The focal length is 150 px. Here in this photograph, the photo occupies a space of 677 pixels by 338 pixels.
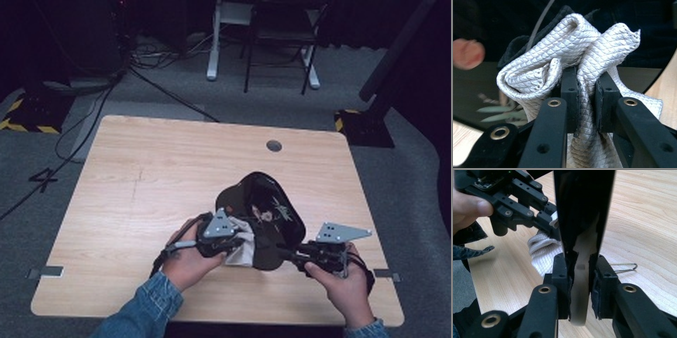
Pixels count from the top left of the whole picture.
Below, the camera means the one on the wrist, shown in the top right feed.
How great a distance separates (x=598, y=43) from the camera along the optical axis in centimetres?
9.2

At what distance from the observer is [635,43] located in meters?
0.093

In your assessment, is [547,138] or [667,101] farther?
[667,101]

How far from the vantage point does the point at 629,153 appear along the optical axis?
0.063 metres

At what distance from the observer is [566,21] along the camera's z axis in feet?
0.300

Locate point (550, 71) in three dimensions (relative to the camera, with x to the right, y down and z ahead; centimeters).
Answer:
(-0.9, -0.7, 9.3)

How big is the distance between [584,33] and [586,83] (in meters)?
0.030

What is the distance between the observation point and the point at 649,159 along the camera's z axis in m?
0.046

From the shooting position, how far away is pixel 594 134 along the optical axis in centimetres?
8.6

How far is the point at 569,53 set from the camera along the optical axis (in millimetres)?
95

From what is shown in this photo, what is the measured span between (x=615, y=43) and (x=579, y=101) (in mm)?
42

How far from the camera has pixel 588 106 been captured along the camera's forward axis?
0.090 m

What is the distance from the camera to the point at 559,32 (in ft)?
0.303

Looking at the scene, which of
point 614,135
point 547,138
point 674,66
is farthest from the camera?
point 674,66

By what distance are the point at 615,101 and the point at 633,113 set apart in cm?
1.6

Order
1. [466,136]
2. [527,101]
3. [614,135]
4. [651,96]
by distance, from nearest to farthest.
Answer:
1. [614,135]
2. [527,101]
3. [466,136]
4. [651,96]

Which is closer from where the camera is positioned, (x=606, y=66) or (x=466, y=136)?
(x=606, y=66)

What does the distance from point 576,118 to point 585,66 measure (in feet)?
0.108

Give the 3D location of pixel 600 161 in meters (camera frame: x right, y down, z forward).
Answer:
(0.021, 0.045, 0.087)

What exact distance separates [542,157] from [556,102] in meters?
0.031

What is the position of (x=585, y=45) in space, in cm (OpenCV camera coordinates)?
(1.3, -2.4, 9.5)

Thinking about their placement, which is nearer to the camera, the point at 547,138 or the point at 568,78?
the point at 547,138
